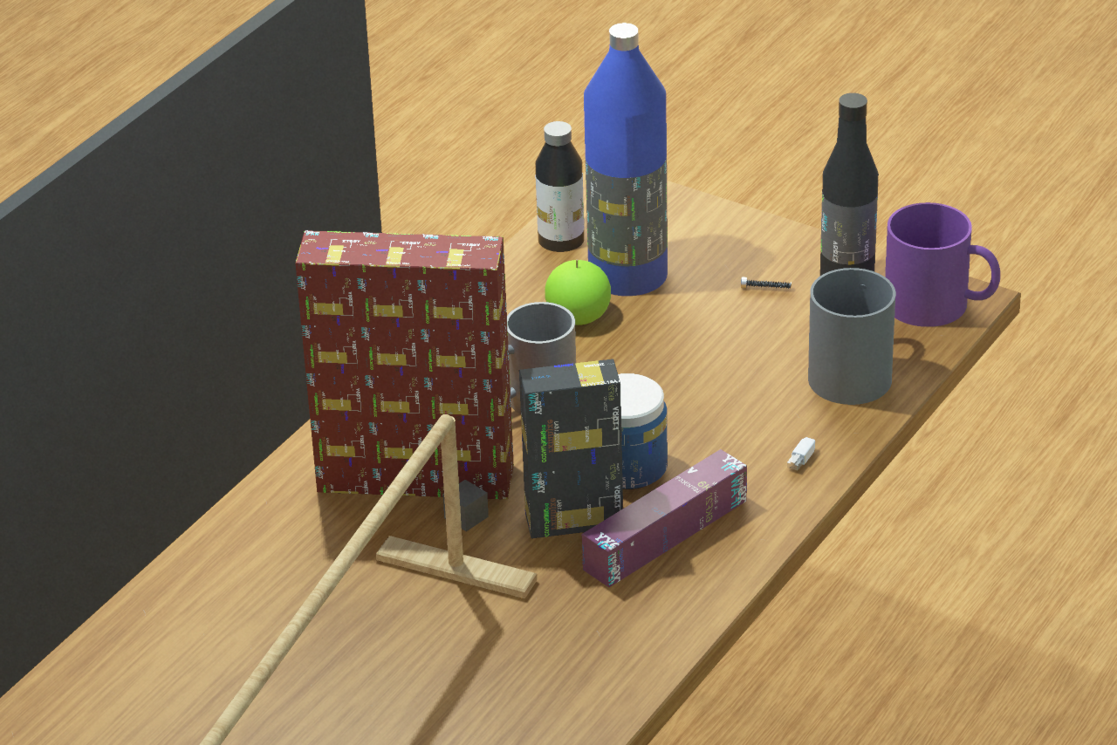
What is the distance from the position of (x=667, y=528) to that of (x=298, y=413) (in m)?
0.95

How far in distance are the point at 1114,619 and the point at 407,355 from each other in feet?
4.83

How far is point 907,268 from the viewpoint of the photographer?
3357 mm

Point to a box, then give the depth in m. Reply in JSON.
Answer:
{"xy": [571, 446], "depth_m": 3.064}

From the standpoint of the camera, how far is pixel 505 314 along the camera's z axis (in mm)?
3095

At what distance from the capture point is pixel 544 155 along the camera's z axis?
11.379 ft

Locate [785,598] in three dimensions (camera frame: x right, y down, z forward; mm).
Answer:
(307, 306, 4252)

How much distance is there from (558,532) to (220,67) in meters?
0.76

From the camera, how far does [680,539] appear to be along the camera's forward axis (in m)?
3.11

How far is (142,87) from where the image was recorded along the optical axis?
535.7 centimetres

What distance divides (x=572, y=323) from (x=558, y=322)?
0.107 ft

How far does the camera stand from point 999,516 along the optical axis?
438.0 cm

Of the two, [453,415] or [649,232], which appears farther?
[649,232]

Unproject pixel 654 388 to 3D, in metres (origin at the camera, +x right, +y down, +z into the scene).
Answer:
(0.097, 0.016, 3.161)

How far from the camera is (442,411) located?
10.221ft

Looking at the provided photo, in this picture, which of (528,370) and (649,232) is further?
(649,232)

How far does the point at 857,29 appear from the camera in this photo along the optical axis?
5.45 meters

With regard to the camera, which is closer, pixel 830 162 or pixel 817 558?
pixel 830 162
